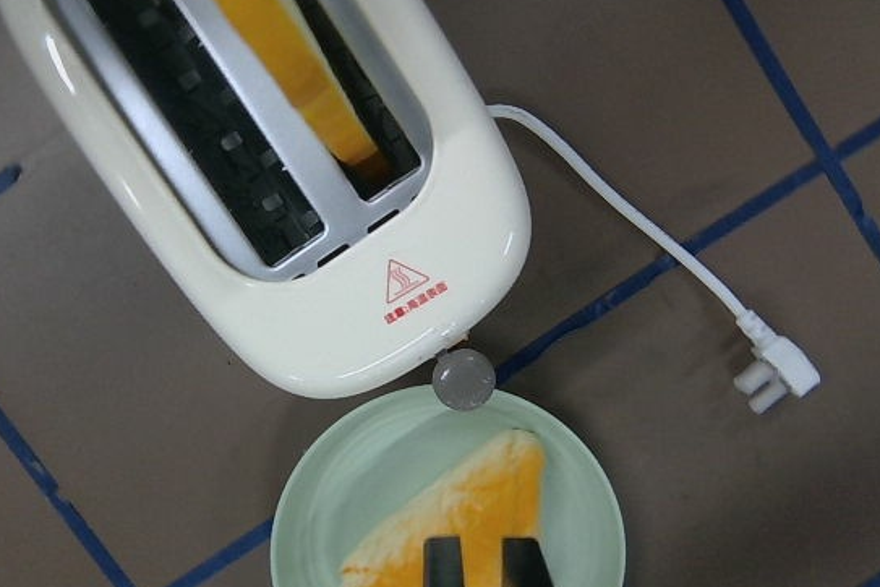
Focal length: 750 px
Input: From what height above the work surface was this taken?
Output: 426 mm
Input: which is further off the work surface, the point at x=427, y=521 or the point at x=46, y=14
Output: the point at x=46, y=14
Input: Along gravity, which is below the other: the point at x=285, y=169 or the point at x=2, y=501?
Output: the point at x=2, y=501
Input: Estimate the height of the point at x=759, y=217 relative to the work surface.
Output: 0 mm
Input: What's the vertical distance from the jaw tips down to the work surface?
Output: 272 mm
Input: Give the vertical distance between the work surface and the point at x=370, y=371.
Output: 153 mm
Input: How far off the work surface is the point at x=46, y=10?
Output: 158 mm
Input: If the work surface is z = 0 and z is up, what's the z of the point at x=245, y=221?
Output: 140 mm
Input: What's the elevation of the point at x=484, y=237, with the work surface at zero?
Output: 154 mm
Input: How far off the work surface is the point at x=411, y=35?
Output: 155 mm
